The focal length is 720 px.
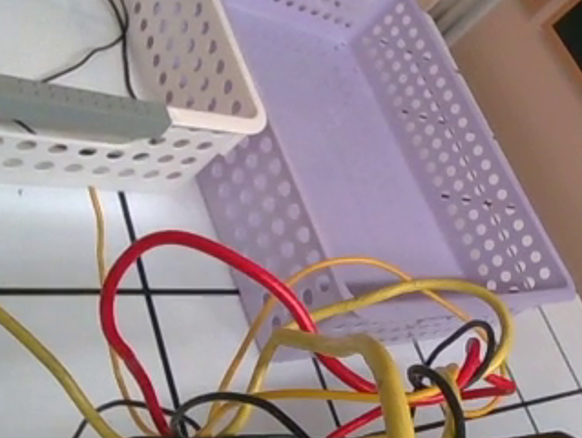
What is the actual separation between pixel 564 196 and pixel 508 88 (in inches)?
6.22

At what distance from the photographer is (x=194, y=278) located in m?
0.415

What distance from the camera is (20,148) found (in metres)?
0.347

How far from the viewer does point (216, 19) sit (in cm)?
42.6

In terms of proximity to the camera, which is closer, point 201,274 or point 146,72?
point 201,274

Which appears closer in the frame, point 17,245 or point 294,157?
point 17,245

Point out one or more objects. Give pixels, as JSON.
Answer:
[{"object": "single yellow strand", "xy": [400, 404]}]

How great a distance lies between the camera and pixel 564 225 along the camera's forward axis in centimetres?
79.4

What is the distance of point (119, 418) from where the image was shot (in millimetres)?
341

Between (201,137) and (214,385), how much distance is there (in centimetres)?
12.8

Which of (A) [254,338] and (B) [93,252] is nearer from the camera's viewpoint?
(B) [93,252]

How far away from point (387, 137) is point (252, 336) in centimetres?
28.8

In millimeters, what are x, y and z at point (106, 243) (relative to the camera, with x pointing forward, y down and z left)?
(393, 13, 94)

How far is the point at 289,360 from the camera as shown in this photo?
422mm

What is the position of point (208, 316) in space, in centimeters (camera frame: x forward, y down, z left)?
(40.6, 5.3, 4.4)

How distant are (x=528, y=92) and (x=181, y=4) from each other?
20.79 inches

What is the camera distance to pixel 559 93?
813 millimetres

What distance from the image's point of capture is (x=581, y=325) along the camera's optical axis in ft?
2.222
